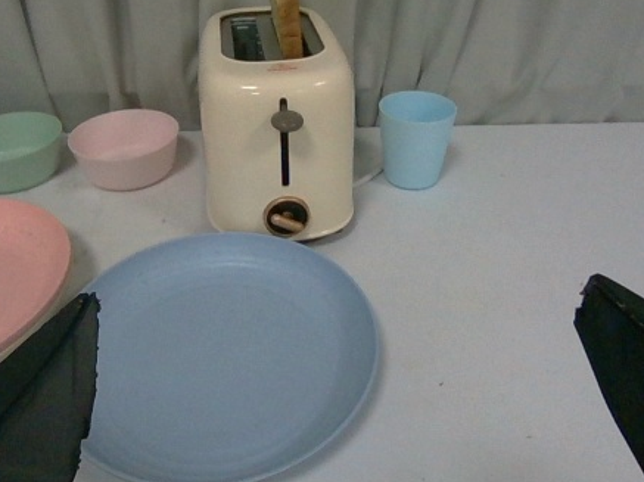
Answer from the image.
**How far forward until the jaws are level with the blue plate at (223,354), in centimeters? Round it. Just the number.**
22

**is the blue plate at (223,354) more right than the gripper fingers
Yes or no?**
no

